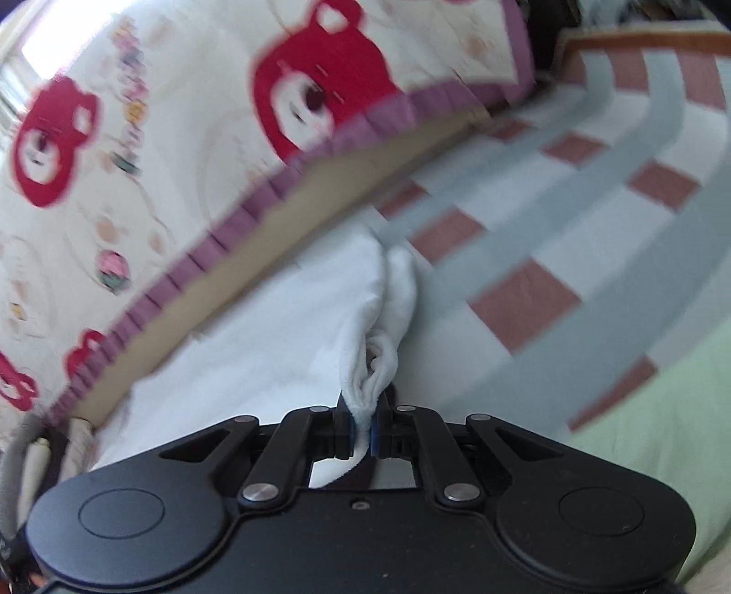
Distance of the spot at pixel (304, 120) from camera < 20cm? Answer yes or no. no
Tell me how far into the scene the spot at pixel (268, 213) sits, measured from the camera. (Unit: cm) 48.5cm
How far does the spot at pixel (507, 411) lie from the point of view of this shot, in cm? 19.4cm
